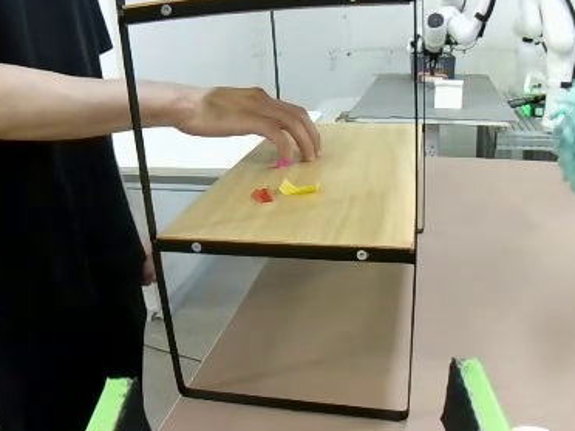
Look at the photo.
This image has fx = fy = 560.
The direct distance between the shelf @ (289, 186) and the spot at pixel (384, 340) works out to 18.6cm.
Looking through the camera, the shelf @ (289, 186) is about 51.9cm away.
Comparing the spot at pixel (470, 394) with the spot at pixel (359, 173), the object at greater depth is the spot at pixel (359, 173).
